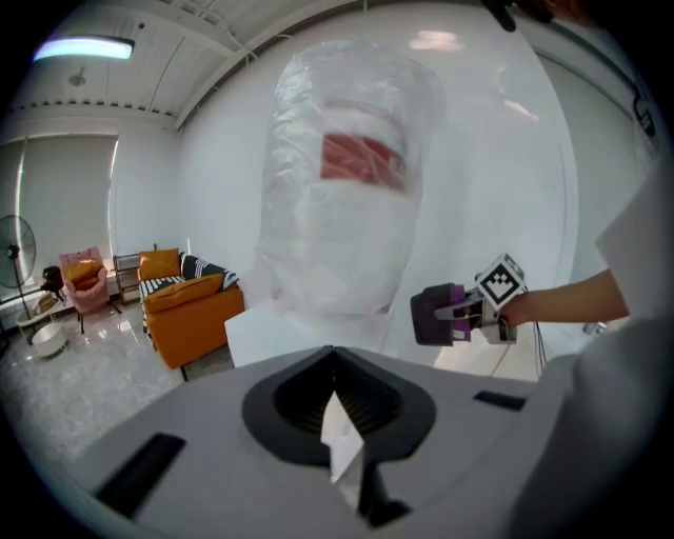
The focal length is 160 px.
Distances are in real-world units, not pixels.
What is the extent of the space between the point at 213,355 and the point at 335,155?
163.5 cm

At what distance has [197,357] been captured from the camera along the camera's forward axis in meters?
0.832

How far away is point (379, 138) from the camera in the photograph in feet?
0.484

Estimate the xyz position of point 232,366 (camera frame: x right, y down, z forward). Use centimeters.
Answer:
(-80.9, 76.6, 100.8)

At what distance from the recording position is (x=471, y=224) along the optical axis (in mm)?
458

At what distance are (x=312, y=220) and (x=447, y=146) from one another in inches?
25.97

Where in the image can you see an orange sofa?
(187, 306)

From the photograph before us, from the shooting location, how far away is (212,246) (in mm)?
1298

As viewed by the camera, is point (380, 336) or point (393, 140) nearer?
point (393, 140)

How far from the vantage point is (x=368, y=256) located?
0.626ft

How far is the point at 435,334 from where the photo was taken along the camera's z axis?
31.9 cm

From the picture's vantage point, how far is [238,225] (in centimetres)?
103.5

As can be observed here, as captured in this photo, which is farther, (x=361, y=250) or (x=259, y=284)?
(x=259, y=284)

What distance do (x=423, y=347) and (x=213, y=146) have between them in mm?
2269

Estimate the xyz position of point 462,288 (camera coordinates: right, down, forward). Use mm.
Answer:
(269, 41, 281)

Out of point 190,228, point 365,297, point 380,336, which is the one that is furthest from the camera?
point 190,228

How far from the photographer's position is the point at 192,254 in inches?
63.89

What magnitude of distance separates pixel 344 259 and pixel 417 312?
292mm
